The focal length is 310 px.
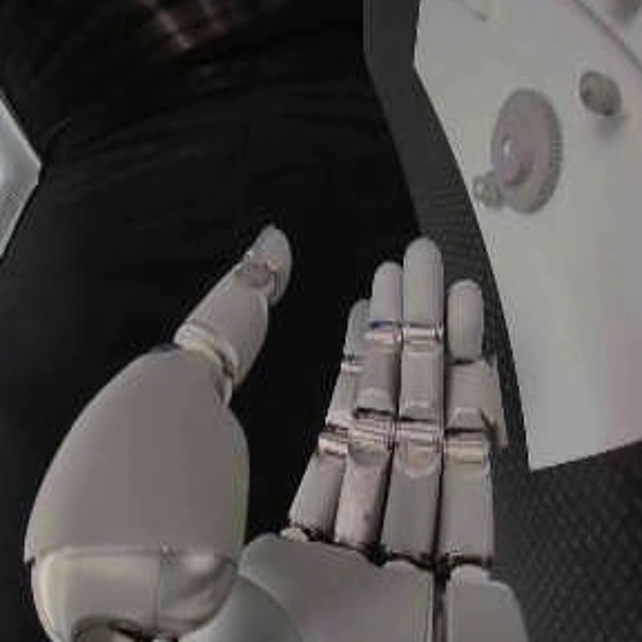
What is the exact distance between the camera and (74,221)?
2.898 feet

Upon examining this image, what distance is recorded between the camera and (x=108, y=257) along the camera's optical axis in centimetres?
78.6

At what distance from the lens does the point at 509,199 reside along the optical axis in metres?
0.173

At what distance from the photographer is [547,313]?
158 millimetres

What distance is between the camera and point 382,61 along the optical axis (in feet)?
1.404

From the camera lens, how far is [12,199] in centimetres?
98.6

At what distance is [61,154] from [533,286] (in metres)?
1.810

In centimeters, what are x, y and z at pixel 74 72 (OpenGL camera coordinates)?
(-103.9, 94.7, -92.3)

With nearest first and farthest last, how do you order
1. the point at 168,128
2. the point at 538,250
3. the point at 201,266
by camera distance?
the point at 538,250 → the point at 201,266 → the point at 168,128

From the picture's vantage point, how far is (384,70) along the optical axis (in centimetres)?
42.5

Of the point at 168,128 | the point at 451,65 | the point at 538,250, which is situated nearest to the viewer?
the point at 538,250

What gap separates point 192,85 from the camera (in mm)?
1048

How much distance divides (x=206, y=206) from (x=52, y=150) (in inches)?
46.64

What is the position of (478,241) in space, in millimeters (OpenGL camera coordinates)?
(133, 55, -242)

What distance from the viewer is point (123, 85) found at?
41.84 inches

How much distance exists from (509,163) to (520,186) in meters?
0.012

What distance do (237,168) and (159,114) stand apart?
1.782 feet

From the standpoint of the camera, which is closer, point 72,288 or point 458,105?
point 458,105

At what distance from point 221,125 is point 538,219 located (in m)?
1.029

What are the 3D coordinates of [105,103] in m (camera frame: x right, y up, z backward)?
(-0.988, 0.887, -1.117)

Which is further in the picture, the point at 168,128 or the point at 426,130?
the point at 168,128

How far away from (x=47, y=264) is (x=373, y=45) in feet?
3.794

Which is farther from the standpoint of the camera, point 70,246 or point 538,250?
point 70,246
